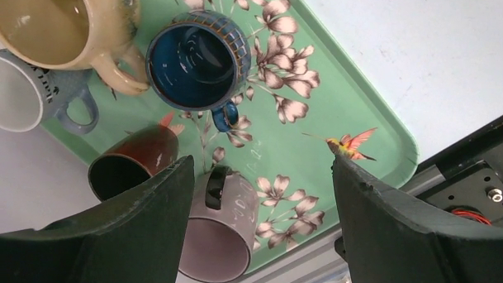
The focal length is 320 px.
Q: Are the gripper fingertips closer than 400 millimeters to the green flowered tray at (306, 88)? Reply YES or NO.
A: YES.
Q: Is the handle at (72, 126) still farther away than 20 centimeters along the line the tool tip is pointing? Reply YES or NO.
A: NO.
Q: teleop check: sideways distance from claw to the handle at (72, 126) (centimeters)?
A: left by 17.6
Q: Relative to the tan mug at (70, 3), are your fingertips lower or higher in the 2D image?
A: Lower.
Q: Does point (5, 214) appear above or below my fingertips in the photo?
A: Below.
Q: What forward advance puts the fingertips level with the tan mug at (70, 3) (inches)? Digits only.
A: 7.6
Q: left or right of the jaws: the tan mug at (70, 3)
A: left
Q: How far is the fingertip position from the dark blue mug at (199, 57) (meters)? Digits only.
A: 0.200
